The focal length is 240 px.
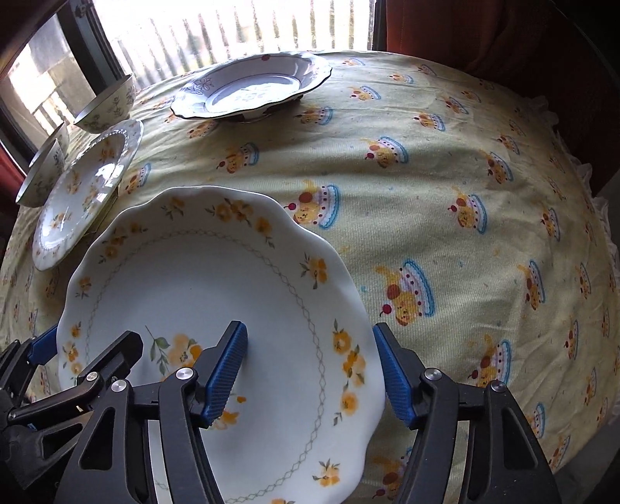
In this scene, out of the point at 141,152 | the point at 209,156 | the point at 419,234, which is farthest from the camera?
the point at 141,152

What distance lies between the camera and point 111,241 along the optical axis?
0.401ft

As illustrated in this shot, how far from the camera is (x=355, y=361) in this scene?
90 mm

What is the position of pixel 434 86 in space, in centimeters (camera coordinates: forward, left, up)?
(21.9, -17.1, 24.1)

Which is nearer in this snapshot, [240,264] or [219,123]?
[240,264]

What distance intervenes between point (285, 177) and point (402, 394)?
0.499 ft

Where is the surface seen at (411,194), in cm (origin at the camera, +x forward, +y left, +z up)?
(15.2, -7.3, 5.0)

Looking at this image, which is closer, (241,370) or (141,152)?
(241,370)

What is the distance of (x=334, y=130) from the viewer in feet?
0.601

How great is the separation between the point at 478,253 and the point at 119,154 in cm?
35.4

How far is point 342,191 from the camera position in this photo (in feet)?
0.513

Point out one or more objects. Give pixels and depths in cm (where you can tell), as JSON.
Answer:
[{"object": "red curtain", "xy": [504, 47]}, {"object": "round table", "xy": [465, 194], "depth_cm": 15.0}]

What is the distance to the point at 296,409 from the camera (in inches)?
3.93

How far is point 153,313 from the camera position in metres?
0.128

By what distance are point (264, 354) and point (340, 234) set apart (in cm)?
8.3

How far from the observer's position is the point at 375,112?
194 millimetres

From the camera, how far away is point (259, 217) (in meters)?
0.118

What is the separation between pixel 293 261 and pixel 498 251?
0.147 metres
